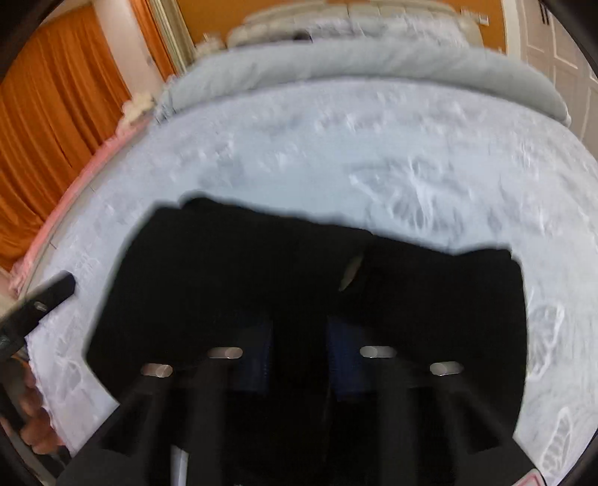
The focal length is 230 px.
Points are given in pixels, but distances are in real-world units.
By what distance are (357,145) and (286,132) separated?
0.140m

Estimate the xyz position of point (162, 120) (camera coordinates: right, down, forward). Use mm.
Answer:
(-682, -649, 865)

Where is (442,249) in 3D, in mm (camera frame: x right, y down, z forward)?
(124, -2, 175)

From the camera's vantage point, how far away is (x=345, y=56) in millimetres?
540

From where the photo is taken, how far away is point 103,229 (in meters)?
0.358

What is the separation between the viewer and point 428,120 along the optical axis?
31.5cm

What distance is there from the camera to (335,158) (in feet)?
0.937

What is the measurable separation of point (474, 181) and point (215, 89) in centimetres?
96.7

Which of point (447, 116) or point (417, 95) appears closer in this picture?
point (447, 116)

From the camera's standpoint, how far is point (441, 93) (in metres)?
0.407

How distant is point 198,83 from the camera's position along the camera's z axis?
2.432 feet

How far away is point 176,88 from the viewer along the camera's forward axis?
30.17 inches

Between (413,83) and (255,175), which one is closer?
(255,175)

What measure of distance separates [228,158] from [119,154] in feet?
5.314

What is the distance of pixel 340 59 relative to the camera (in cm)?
55.1

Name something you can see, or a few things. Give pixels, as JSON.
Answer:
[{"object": "pants", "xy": [261, 268]}]

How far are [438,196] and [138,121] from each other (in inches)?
90.55

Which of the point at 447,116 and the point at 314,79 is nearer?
the point at 447,116
